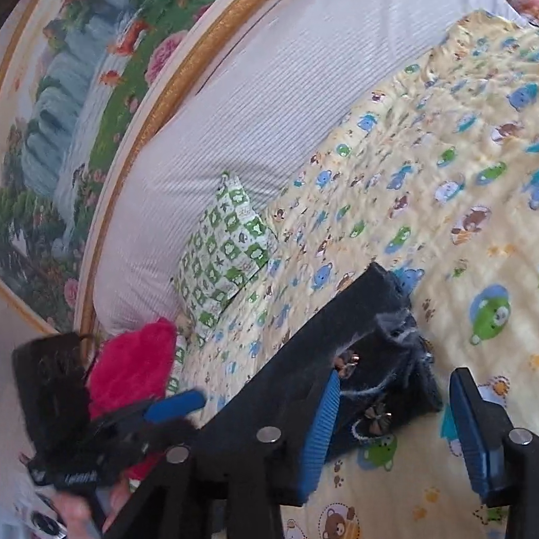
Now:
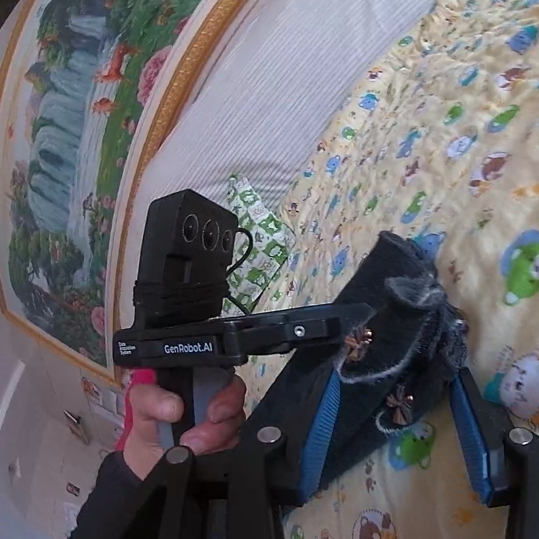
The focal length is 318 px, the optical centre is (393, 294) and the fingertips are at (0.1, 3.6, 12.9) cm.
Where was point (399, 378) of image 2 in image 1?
[375, 397]
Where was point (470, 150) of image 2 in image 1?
[456, 197]
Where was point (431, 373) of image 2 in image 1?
[400, 392]
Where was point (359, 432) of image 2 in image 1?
[334, 437]
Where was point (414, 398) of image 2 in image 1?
[391, 414]
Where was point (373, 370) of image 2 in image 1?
[355, 388]
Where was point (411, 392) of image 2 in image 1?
[389, 409]
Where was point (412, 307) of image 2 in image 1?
[395, 344]
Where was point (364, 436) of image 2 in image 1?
[336, 441]
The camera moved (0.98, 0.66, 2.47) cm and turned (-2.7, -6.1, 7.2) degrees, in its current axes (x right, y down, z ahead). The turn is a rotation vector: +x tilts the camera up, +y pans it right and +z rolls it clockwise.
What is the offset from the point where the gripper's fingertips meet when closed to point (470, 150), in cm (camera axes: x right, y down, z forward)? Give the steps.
In image 1: (456, 197)
Lens distortion: too large to triangulate
Estimated depth ≈ 19.2 cm
Right of the camera ≈ 5.1 cm
Down from the camera ≈ -9.6 cm
From the fingertips = (right, down, depth) - fingertips = (5.1, -9.6, 19.2) - (0.1, 3.6, 12.9) = (5.0, -13.2, 6.3) cm
Between the fingers? no
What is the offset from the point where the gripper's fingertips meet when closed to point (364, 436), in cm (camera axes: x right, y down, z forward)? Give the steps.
In image 1: (336, 441)
Lens distortion: noticeable, but triangulation still works here
Corrected for the turn = (336, 441) rotated by (2.7, 6.1, -7.2) degrees = (388, 426)
Parallax in x = 388 - 364 = 24 px
Pixels from centre = 388 - 393 = -5 px
Depth = (focal length * move right - pixels from centre * move ahead) / parallax = (318 * 0.98 - (-5) * 2.47) / 24 = (311.64 - (-12.35)) / 24 = 323.99 / 24 = 13.5 cm
Right of the camera ≈ -1.4 cm
Down from the camera ≈ 6.5 cm
From the fingertips = (right, down, depth) - fingertips = (-1.4, 6.5, 13.5) - (0.1, 3.6, 12.9) = (-1.5, 2.9, 0.6) cm
Between the fingers? no
